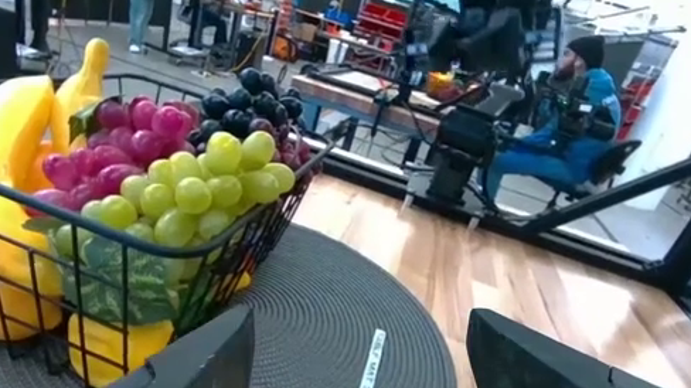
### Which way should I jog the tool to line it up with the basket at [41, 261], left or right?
It's left for the basket at [41, 261].

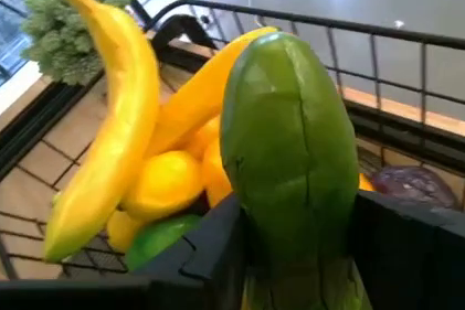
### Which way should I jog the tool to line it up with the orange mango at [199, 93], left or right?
It's left for the orange mango at [199, 93].

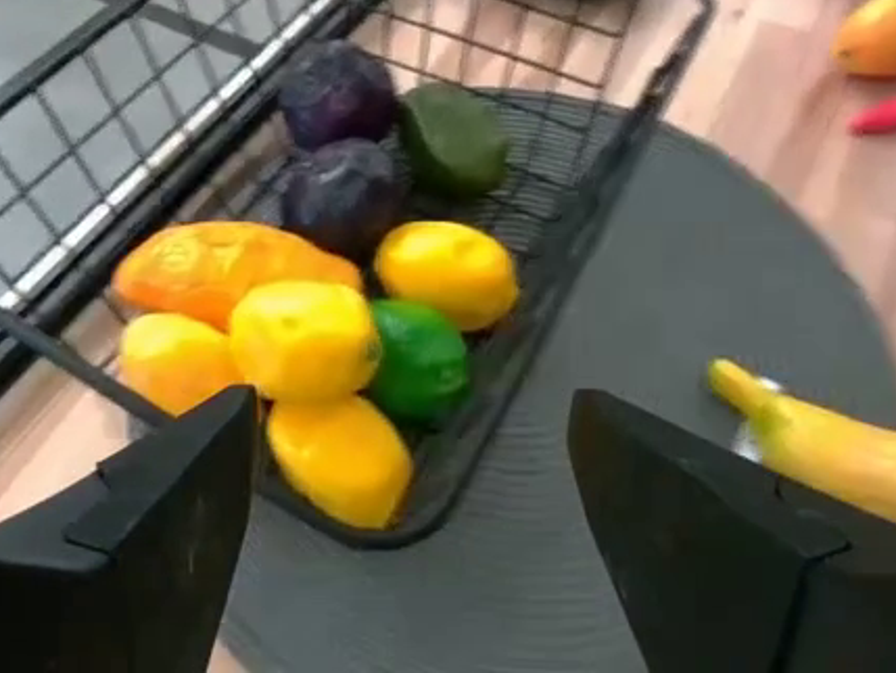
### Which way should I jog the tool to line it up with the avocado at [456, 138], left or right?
It's right for the avocado at [456, 138].

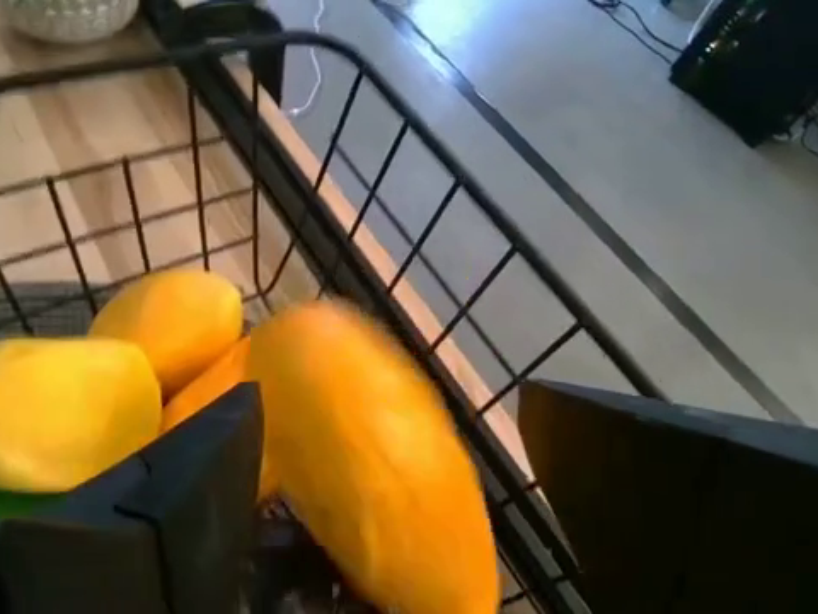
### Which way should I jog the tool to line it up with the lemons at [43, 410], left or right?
It's left for the lemons at [43, 410].

